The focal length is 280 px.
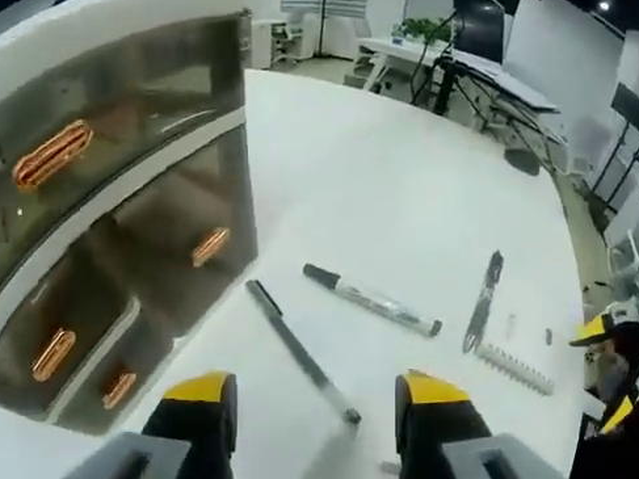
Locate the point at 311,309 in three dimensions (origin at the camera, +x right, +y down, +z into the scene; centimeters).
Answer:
(-0.7, 5.9, 22.9)

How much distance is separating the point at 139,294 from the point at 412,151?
430 millimetres

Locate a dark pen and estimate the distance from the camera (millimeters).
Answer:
[483,301], 233 millimeters

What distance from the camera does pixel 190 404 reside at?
7.8 centimetres

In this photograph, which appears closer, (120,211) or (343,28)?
(120,211)

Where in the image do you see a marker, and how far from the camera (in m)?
(373, 301), 0.234 m

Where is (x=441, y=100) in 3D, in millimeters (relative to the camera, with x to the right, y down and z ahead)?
(368, -420, 702)

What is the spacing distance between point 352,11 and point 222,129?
483.0 centimetres

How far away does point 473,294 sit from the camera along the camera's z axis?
9.78 inches

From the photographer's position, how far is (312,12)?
3.357 meters

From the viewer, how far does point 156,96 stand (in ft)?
0.326

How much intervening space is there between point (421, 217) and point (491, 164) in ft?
0.895

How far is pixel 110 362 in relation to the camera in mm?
128

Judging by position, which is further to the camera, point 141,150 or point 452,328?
point 452,328

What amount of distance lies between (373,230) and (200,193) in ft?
0.624

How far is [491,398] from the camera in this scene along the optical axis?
0.177 m

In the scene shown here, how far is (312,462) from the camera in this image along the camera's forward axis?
5.66 inches

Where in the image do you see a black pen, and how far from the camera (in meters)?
[301, 351], 0.202 meters

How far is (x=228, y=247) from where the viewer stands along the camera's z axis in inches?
8.41

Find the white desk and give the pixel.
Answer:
(390, 188)

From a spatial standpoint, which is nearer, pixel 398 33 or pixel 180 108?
pixel 180 108
